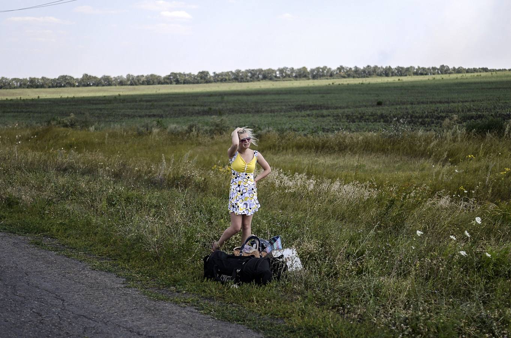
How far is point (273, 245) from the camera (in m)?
6.055
